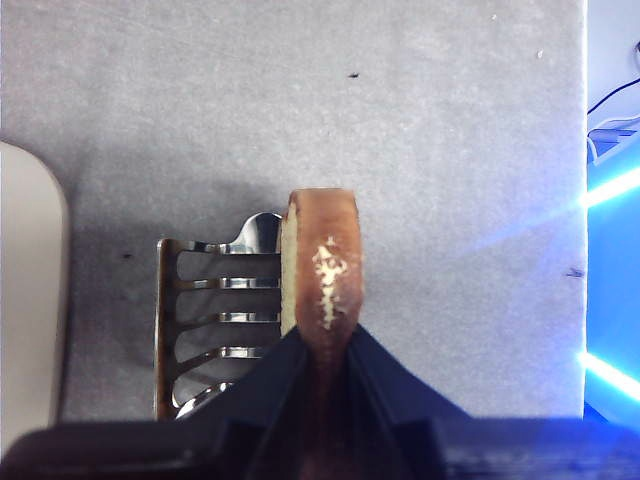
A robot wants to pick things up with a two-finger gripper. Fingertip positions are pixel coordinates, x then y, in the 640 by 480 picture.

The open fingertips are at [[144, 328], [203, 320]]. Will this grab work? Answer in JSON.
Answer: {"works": true}

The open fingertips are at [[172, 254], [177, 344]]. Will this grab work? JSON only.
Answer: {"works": false, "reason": "too_narrow"}

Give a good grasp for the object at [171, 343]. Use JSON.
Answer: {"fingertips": [[148, 319], [200, 315]]}

